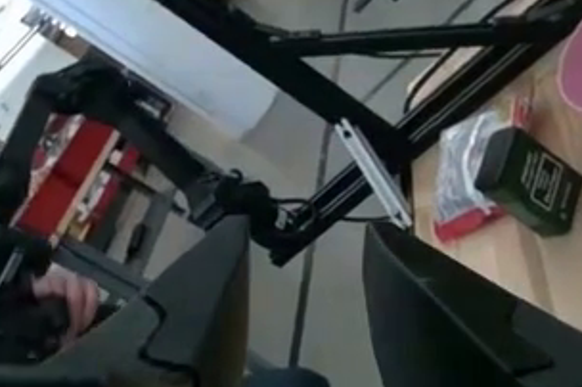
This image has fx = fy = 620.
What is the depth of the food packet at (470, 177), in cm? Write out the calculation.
Actual span ≈ 14.0 cm
Endpoints: (451, 240), (491, 108)
Span in pixels = sqrt((491 - 451)^2 + (240 - 108)^2) = 138 px
Distance from the camera = focal length * actual span / span in pixels = 620 * 14.0 / 138 = 62.9 cm
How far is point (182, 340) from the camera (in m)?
0.064
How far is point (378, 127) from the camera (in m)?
0.774
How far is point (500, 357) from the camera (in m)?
0.061
